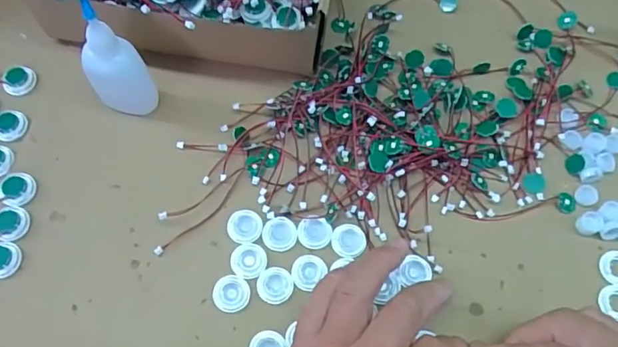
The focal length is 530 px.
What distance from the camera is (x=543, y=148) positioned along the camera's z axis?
37.9 cm

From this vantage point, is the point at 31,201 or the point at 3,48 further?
the point at 3,48

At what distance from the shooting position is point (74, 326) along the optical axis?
0.323 m

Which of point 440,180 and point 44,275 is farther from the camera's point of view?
point 440,180

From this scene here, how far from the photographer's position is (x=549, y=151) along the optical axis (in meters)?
0.379

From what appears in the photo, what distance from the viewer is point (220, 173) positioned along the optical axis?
0.362m

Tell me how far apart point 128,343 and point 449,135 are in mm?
254

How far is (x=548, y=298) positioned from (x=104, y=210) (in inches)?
11.72

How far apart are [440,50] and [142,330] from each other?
0.292 metres

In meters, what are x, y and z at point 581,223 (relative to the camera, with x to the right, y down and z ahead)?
(0.185, 0.034, 0.358)

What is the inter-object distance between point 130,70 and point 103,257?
0.122 metres

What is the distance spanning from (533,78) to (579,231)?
0.120m

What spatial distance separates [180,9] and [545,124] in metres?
0.275

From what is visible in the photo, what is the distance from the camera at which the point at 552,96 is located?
1.276ft

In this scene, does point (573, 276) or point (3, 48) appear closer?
point (573, 276)

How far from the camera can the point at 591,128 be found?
0.389m

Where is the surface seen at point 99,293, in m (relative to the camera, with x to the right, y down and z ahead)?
(-0.132, 0.076, 0.332)

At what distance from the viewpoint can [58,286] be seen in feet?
1.084

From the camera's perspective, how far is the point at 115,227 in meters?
0.346

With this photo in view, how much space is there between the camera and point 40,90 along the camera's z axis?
0.381 m

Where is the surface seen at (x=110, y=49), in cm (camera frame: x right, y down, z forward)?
(-12.1, -7.6, 32.1)
